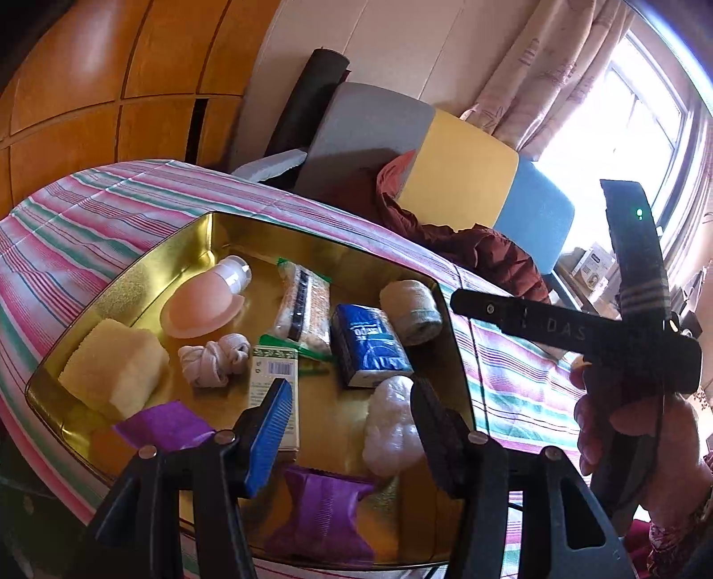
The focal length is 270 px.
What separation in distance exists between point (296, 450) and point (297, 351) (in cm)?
7.9

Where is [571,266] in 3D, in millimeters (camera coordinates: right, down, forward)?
(1263, -258, 1182)

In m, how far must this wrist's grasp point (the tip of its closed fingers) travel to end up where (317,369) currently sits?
0.098

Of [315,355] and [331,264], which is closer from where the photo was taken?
[315,355]

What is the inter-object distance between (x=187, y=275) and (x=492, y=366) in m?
0.375

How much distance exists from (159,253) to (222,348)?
0.120 meters

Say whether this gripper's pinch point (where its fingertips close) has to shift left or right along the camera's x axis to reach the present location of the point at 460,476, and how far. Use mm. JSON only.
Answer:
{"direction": "right", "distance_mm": 32}

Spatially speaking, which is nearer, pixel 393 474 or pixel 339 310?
pixel 393 474

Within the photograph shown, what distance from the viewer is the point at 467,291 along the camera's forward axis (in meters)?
0.169

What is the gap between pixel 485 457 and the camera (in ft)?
0.212

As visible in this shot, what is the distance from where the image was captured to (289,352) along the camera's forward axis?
18.1cm

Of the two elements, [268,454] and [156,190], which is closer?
[268,454]

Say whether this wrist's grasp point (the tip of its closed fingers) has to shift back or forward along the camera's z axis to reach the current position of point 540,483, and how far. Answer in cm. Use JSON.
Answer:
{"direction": "back", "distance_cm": 7.7}

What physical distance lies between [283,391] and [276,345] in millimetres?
84

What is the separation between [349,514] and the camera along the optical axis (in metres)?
0.111

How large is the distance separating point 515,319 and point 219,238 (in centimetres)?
30.9

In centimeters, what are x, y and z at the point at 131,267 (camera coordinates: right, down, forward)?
(-17.8, -3.5, 16.8)

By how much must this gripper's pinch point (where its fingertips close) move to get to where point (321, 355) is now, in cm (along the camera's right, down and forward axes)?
(-2.2, 0.0, 8.0)

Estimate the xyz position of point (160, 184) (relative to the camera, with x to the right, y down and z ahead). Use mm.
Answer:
(-363, -242, 390)

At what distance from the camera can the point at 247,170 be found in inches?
23.41

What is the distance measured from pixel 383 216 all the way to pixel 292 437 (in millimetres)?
668

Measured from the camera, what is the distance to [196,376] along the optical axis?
6.35 inches

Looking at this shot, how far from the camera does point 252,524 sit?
121mm

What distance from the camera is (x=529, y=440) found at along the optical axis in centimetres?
22.9

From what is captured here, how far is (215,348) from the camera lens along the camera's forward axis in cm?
17.2

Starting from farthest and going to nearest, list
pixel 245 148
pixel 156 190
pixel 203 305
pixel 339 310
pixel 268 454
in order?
pixel 245 148 → pixel 156 190 → pixel 339 310 → pixel 203 305 → pixel 268 454

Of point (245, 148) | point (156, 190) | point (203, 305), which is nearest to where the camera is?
point (203, 305)
